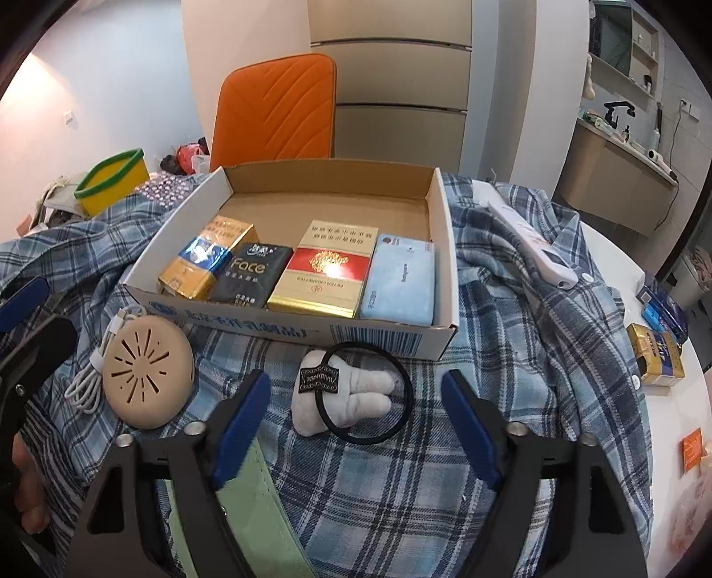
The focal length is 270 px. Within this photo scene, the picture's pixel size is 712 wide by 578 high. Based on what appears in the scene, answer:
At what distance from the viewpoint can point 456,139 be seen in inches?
31.11

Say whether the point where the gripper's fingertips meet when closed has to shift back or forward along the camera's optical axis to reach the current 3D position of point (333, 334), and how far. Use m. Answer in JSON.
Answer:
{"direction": "forward", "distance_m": 0.020}

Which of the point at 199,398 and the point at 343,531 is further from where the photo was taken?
the point at 199,398

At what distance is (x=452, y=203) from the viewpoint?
0.884ft

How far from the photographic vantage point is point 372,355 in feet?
0.510

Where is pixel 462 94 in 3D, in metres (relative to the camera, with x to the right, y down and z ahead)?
(0.347, -0.670, 0.655)

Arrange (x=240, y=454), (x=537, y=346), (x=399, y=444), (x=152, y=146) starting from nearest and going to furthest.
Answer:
(x=240, y=454)
(x=399, y=444)
(x=537, y=346)
(x=152, y=146)

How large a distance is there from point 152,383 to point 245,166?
0.782 ft

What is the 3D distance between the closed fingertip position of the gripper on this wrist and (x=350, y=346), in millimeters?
25

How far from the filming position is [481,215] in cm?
22.9

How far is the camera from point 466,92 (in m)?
0.647

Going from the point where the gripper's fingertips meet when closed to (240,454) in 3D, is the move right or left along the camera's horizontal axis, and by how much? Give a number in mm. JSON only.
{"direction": "left", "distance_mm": 39}

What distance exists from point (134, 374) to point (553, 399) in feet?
0.885

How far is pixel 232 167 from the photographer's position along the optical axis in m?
0.261

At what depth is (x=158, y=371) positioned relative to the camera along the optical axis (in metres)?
0.136

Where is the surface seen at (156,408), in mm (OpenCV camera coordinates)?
(-120, 65, 123)

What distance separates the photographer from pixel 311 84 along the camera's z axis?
0.387m

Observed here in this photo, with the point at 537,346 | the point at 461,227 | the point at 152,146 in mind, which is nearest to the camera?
the point at 537,346

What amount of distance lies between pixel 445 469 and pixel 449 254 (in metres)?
0.124

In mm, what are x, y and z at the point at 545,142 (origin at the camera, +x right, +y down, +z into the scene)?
(737, -612, 740)

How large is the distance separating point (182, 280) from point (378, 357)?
6.27 inches

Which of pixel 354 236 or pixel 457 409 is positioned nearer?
pixel 457 409

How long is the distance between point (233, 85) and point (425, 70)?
57.9 centimetres

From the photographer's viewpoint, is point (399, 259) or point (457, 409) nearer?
point (457, 409)

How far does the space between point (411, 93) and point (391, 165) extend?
71.8cm

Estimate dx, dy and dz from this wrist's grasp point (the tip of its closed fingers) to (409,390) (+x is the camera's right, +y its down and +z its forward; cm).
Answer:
(2.7, 1.2, 0.9)

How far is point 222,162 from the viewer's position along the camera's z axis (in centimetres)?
57.1
